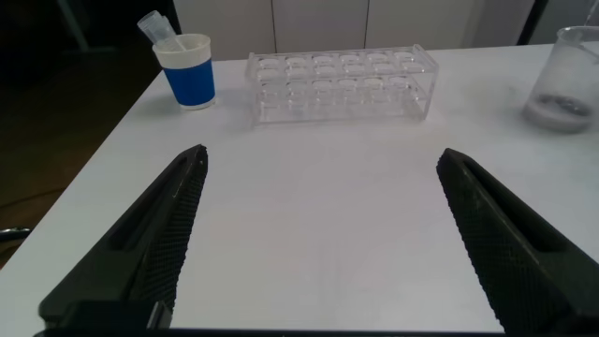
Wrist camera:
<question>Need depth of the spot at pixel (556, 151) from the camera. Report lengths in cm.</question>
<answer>34.6 centimetres.</answer>
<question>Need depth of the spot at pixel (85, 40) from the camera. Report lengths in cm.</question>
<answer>299.0 centimetres.</answer>
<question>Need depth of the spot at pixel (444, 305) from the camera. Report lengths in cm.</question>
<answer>22.0 centimetres.</answer>
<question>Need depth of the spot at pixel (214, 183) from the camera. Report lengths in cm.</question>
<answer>33.2 centimetres.</answer>
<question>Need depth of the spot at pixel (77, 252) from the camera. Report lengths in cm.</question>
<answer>27.5 centimetres.</answer>
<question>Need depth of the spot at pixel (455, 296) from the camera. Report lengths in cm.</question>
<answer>22.5 centimetres.</answer>
